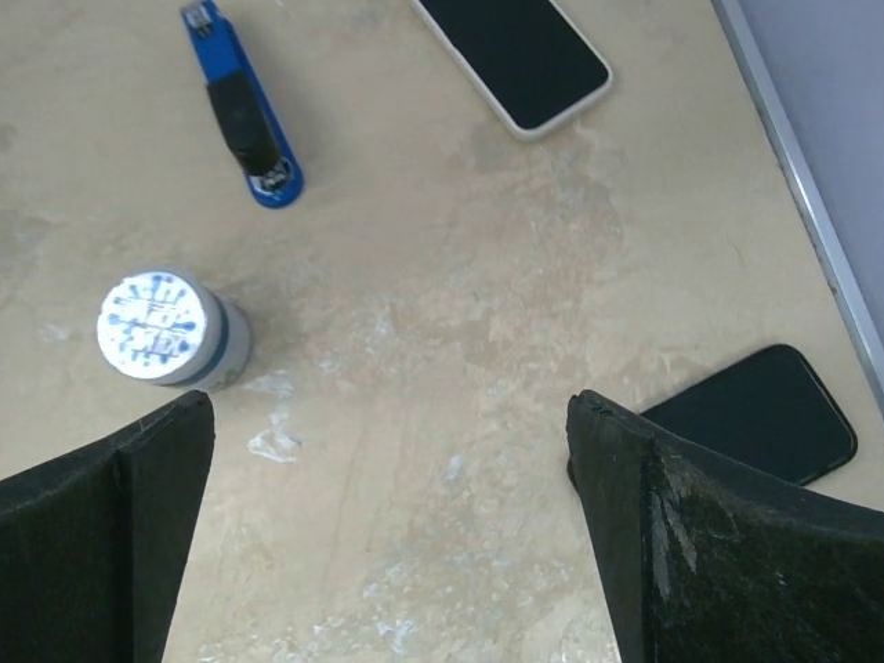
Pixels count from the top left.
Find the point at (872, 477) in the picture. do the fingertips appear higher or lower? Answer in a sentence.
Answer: The fingertips are higher in the picture.
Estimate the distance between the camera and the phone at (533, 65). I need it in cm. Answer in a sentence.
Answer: The phone at (533, 65) sits 39.2 centimetres from the camera.
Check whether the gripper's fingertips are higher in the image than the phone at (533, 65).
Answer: No.
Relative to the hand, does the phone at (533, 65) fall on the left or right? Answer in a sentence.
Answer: Relative to my fingers, the phone at (533, 65) is on my right.
